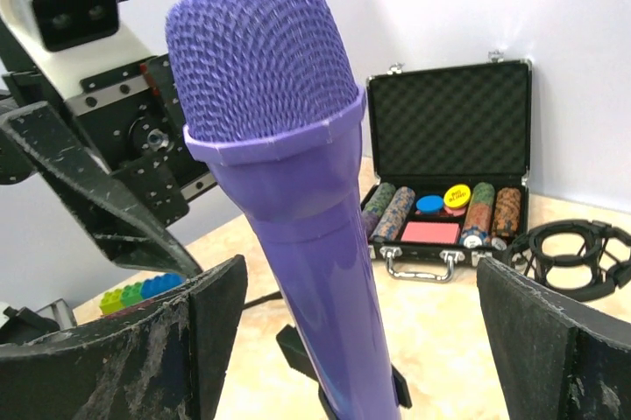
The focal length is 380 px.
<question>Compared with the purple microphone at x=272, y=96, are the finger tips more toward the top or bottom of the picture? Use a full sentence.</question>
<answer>The finger tips are closer to the bottom edge than the purple microphone at x=272, y=96.</answer>
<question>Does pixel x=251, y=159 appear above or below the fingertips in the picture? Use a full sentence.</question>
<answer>In the picture, pixel x=251, y=159 is above the fingertips.</answer>
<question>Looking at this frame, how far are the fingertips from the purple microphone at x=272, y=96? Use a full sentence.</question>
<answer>Distance from the claw tips to the purple microphone at x=272, y=96 is estimated at 82 millimetres.</answer>
